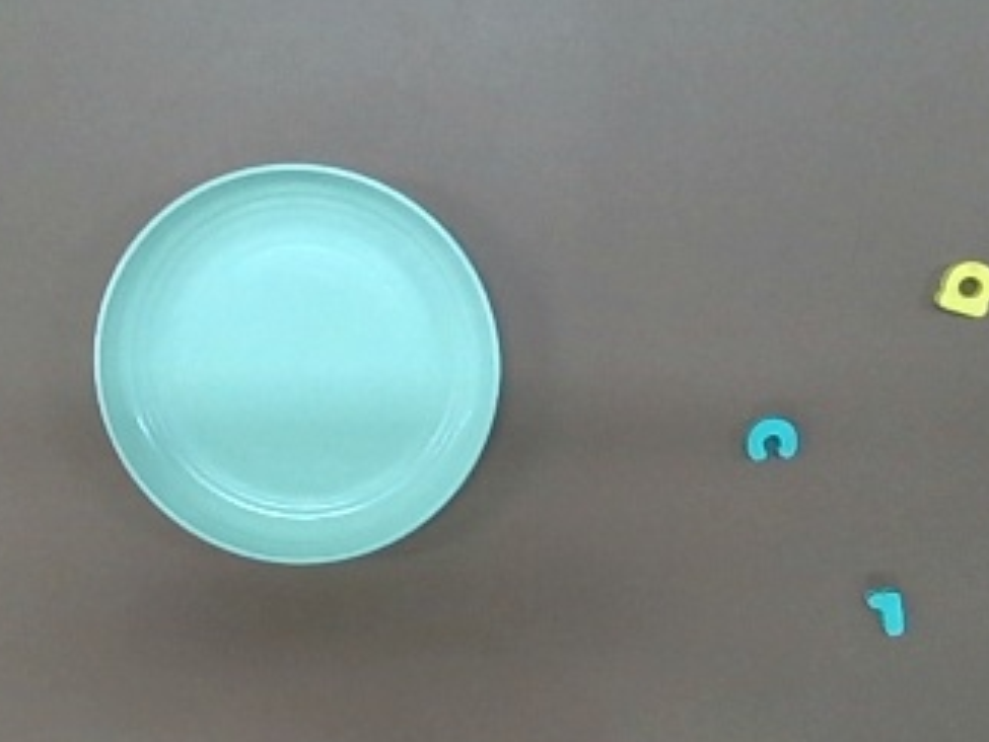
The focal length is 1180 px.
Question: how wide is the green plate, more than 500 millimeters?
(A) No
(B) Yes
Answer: (A) No

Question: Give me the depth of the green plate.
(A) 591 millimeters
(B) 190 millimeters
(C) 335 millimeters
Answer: (A) 591 millimeters

